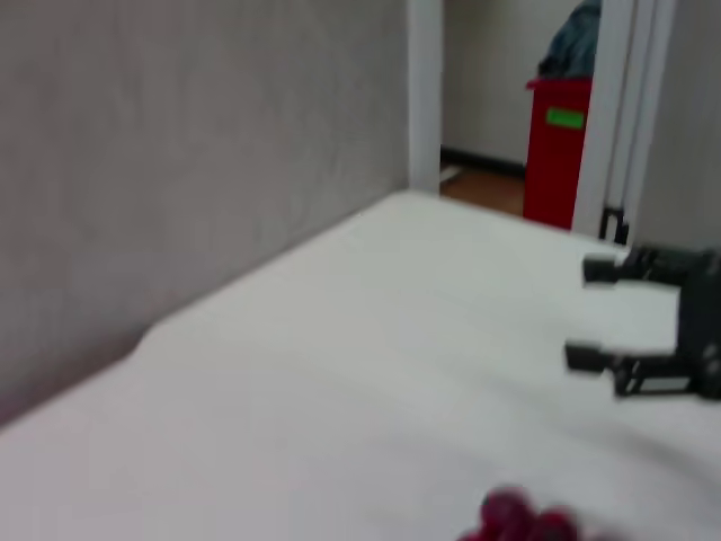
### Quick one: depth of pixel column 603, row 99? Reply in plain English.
From the viewpoint of this photo, pixel column 603, row 99 is 0.988 meters away.

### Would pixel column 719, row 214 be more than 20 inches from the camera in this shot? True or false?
True.

